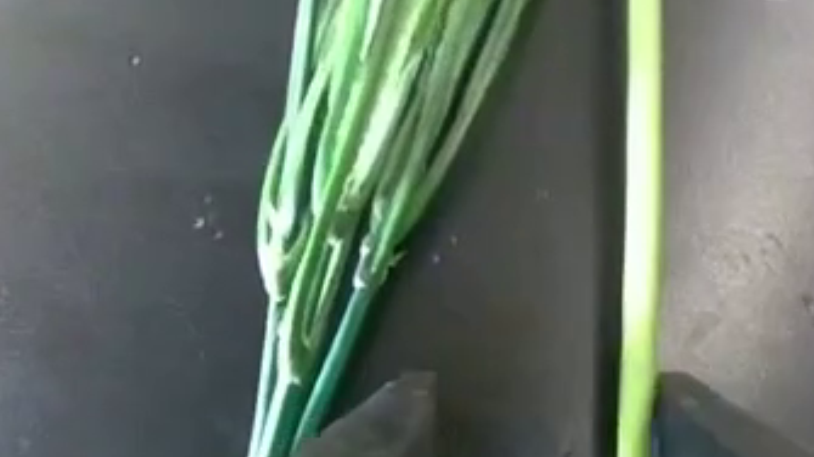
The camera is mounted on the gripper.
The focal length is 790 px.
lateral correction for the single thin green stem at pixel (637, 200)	Right
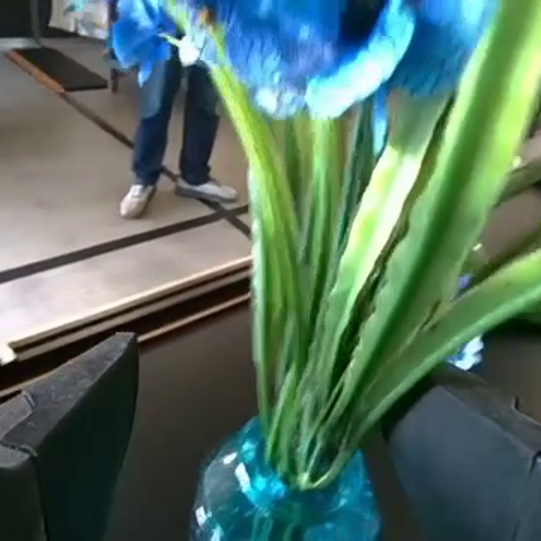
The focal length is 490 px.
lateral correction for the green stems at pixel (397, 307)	Right
